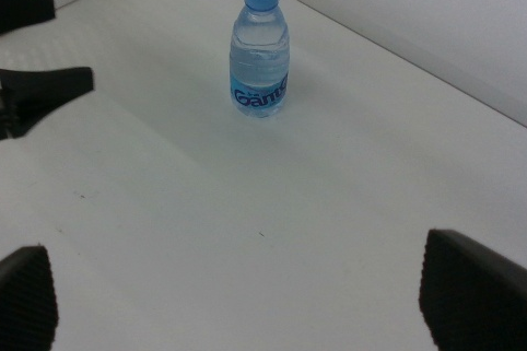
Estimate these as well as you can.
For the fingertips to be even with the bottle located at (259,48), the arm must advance 16 inches.
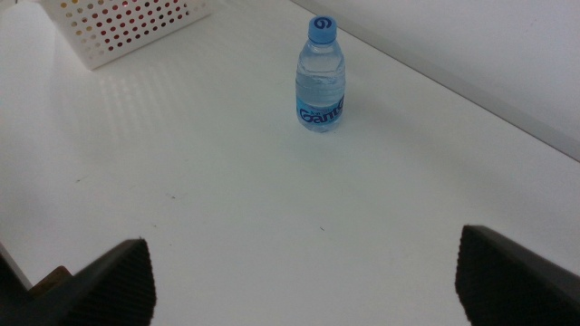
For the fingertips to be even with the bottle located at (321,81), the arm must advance 16 inches.
